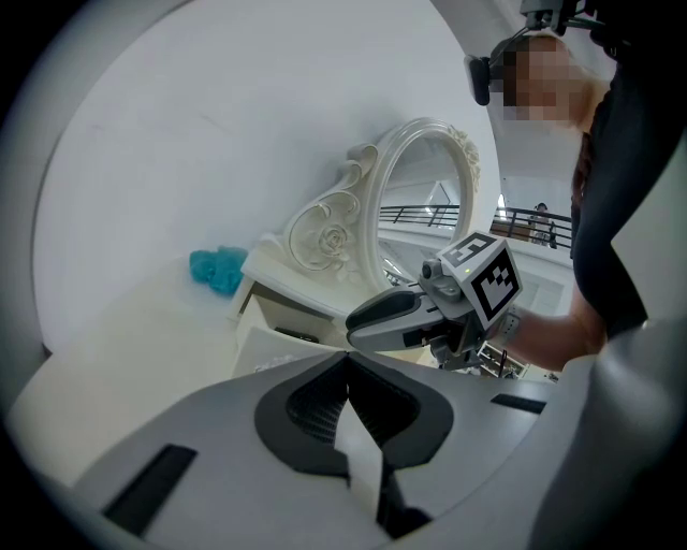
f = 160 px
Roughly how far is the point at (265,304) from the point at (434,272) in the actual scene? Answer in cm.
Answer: 22.1 cm
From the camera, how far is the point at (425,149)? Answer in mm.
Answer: 436 mm
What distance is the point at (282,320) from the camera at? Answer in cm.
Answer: 22.7 cm
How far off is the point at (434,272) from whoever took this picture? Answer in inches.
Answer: 7.0 in
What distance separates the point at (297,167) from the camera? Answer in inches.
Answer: 12.0 in
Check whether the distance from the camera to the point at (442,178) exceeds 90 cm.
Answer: no
